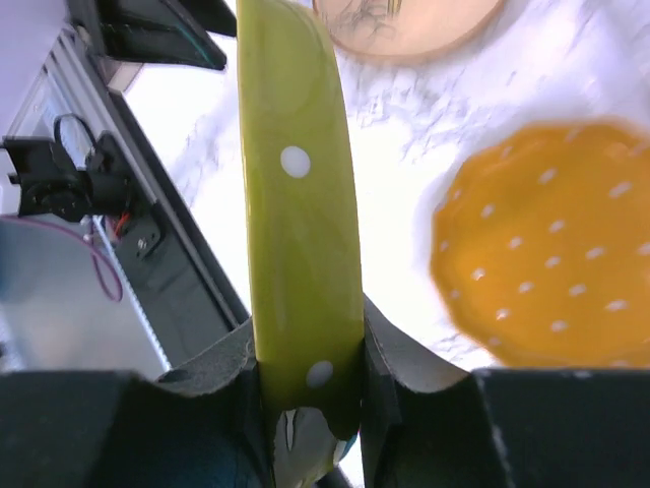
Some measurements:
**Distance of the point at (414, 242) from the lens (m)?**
roughly 0.370m

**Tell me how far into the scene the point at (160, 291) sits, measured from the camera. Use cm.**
roughly 53.5cm

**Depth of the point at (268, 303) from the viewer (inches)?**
roughly 3.5in

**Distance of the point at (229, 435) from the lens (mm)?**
roughly 60mm

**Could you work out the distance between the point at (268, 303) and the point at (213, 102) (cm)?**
roughly 45.8cm

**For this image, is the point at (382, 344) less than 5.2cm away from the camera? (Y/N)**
N

